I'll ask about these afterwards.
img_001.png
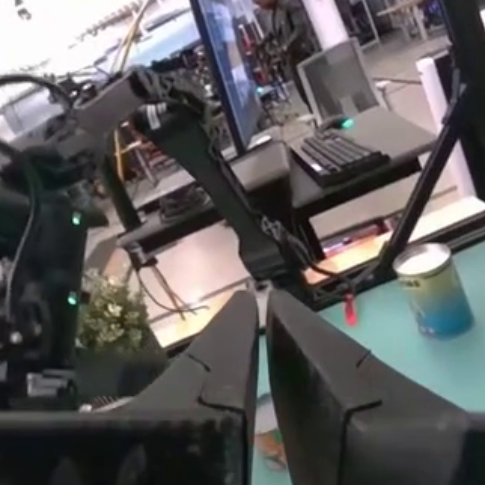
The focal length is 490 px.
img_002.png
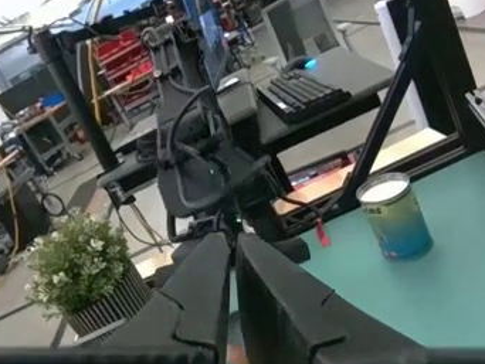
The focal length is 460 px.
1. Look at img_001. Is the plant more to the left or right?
left
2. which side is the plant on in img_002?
left
